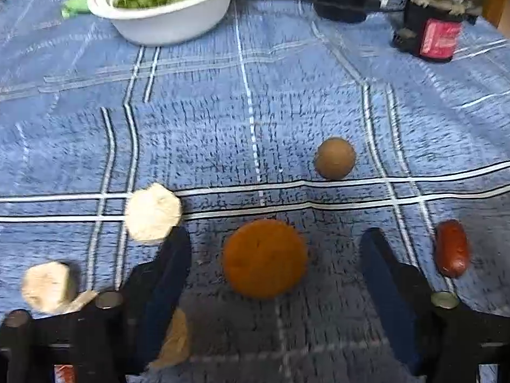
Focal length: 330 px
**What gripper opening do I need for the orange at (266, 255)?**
33 mm

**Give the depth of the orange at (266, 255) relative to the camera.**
122 mm

